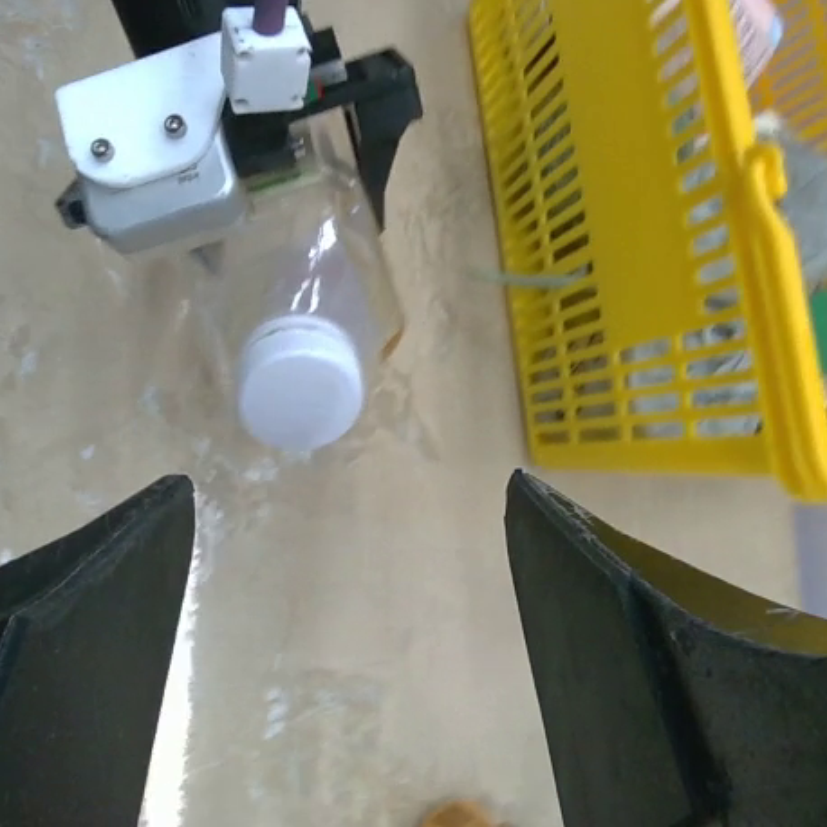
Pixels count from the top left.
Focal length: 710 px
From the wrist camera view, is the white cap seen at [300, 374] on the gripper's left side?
Yes.
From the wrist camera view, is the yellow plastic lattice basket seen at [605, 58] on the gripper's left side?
No.
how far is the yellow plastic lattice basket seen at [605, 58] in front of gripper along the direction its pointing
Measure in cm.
33.9 cm.
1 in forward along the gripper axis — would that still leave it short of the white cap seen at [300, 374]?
Yes.
